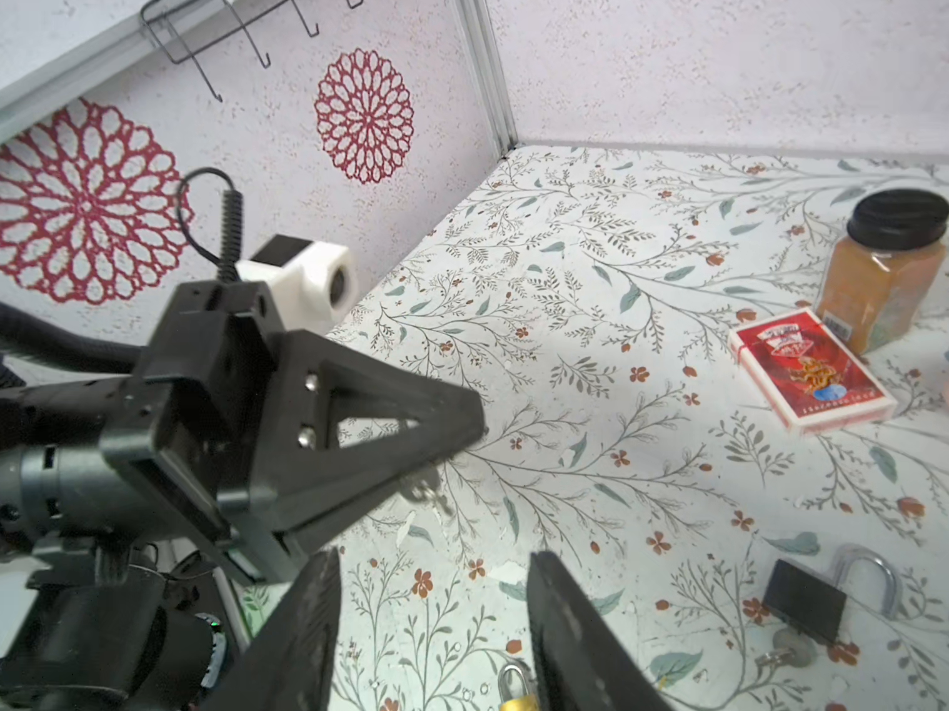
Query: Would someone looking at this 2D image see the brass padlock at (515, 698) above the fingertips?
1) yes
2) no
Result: 2
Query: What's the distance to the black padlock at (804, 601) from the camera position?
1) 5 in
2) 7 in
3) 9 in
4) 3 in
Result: 3
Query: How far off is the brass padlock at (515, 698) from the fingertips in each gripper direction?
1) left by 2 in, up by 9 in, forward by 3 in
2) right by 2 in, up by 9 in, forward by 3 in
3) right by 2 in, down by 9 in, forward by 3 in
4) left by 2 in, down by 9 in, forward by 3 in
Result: 3
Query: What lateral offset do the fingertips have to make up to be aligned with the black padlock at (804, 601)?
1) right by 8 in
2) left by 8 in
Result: 1
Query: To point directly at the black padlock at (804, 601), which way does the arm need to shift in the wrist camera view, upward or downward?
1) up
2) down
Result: 2
